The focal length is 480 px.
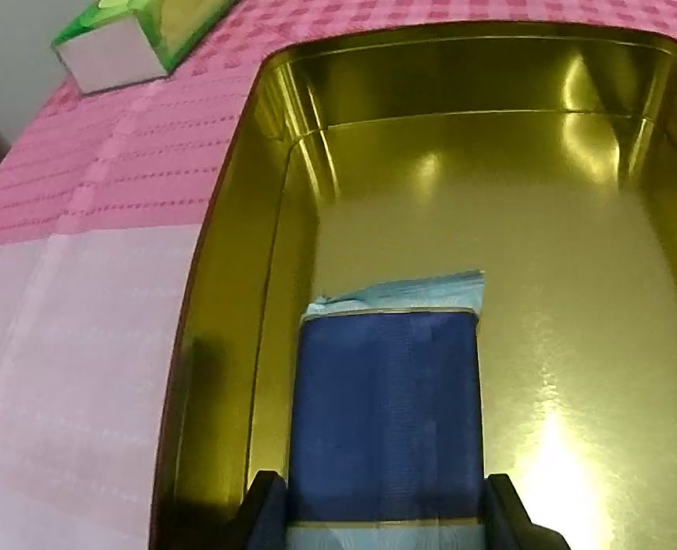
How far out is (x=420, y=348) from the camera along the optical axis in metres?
0.122

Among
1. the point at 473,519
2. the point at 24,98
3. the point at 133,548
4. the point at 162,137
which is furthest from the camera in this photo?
the point at 24,98

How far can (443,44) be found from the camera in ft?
0.567

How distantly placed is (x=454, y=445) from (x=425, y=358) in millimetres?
25

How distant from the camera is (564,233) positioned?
156mm

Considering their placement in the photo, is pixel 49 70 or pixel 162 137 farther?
pixel 49 70

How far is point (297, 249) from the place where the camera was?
0.564ft

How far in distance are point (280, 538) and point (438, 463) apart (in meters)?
0.040

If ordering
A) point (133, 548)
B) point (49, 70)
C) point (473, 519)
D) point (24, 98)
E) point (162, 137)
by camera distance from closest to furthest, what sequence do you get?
point (473, 519)
point (133, 548)
point (162, 137)
point (49, 70)
point (24, 98)

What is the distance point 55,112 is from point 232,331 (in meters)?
0.326

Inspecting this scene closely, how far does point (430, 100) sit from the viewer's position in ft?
0.644

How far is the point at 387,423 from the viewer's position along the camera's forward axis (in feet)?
0.359

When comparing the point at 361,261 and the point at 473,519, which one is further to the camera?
the point at 361,261

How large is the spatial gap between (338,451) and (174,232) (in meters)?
0.134

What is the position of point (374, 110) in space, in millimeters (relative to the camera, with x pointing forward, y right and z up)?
(202, 14, 73)

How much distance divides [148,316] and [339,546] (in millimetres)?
121

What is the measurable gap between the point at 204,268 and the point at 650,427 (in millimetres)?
132

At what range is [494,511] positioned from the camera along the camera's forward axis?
8.8cm

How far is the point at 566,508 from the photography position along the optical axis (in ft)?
0.354

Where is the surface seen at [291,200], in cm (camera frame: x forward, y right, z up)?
(18.2, -1.8, 2.9)

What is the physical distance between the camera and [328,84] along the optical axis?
0.191m

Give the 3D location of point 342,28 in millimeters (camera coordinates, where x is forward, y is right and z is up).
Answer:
(277, 0, 158)

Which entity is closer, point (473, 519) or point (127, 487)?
point (473, 519)
